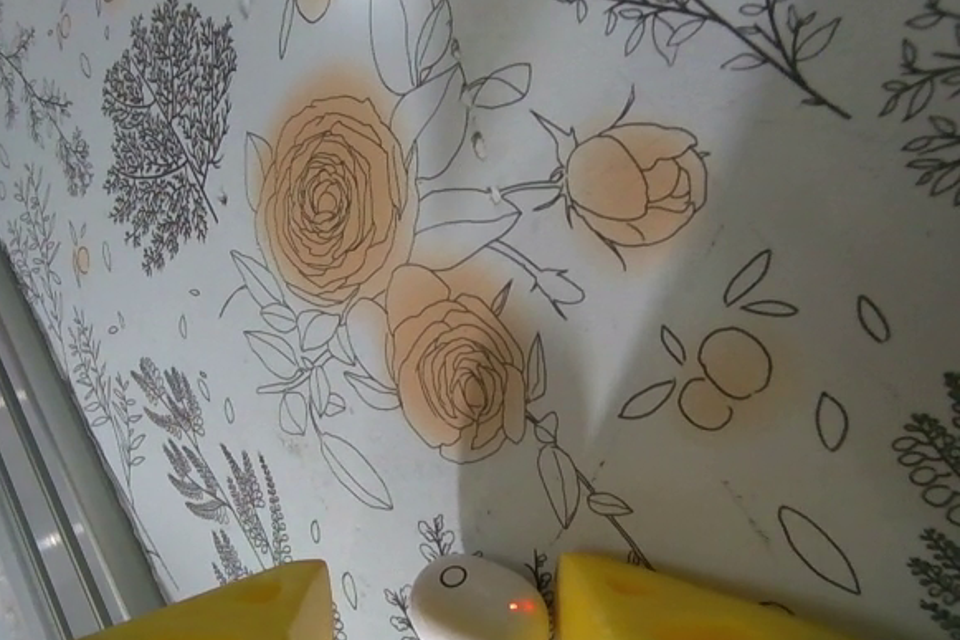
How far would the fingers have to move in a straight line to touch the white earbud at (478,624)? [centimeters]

0.7 centimeters.

